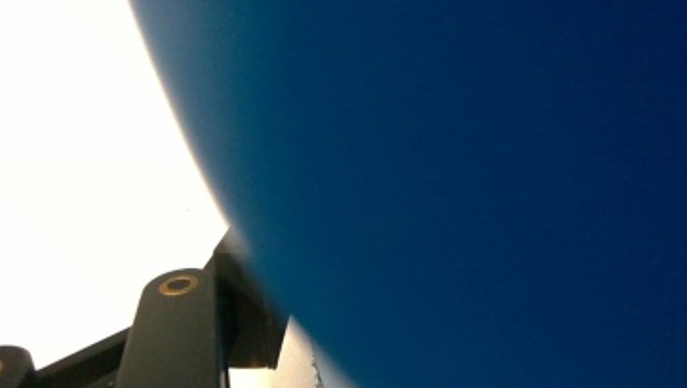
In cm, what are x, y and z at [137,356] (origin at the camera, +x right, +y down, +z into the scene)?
(-2.6, 2.1, 5.4)

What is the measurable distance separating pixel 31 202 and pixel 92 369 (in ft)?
0.543

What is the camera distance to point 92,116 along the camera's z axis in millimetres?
217

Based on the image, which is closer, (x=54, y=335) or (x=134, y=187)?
(x=54, y=335)

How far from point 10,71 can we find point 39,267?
13.2 centimetres

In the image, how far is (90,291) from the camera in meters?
0.167

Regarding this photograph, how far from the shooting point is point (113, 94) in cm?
22.5

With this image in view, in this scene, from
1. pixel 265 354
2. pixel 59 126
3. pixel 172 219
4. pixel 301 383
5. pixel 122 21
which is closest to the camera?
pixel 265 354

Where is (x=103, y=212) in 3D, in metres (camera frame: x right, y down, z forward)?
(-0.105, 0.008, 0.186)

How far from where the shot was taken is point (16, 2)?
0.271 m

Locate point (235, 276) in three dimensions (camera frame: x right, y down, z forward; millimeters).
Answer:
(-19, 15, 75)

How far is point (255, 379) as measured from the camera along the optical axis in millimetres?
150

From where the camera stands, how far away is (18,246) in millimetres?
179

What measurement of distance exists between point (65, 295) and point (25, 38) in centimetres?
17.6

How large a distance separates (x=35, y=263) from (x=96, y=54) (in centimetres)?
13.0

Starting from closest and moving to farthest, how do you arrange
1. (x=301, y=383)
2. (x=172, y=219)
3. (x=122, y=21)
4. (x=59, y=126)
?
(x=301, y=383), (x=172, y=219), (x=59, y=126), (x=122, y=21)

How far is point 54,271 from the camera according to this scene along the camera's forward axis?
17.2cm

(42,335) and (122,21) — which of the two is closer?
(42,335)

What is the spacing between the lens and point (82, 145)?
0.207 metres

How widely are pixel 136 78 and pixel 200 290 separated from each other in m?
0.203

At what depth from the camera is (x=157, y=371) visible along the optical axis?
0.051 meters

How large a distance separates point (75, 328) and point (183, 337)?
0.133m
